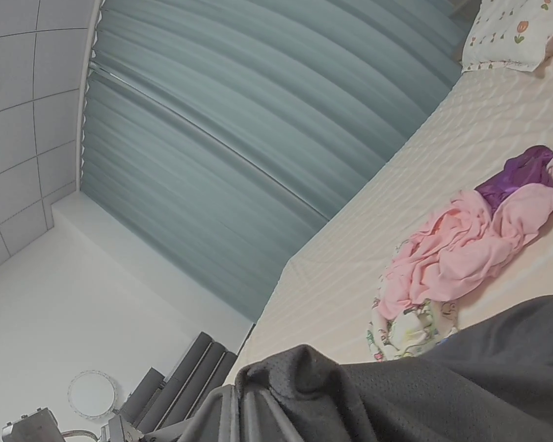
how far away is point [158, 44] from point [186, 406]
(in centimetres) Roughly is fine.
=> 312 centimetres
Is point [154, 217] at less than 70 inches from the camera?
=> No
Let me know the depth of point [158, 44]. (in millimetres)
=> 1613 millimetres
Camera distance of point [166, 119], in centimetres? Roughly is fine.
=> 192 centimetres
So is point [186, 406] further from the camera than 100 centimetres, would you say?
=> Yes
